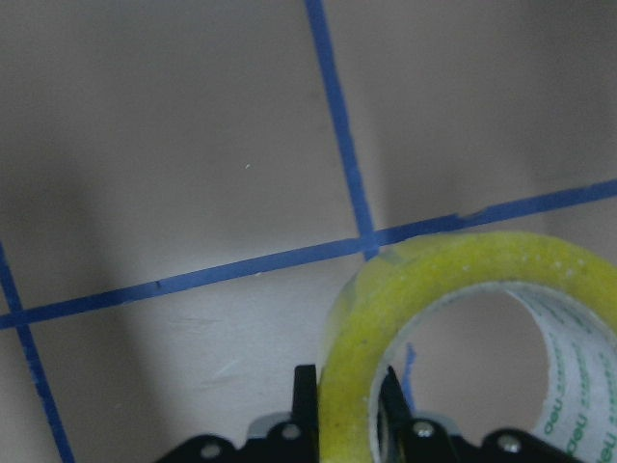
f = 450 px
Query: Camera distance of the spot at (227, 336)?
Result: approx. 28.8 cm
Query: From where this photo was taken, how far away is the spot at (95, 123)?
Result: approx. 27.5 cm
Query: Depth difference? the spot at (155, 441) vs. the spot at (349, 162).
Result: approx. 4.3 cm
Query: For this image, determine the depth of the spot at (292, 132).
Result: approx. 26.3 cm
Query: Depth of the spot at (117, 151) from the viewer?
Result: approx. 27.6 cm
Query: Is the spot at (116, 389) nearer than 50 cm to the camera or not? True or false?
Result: true
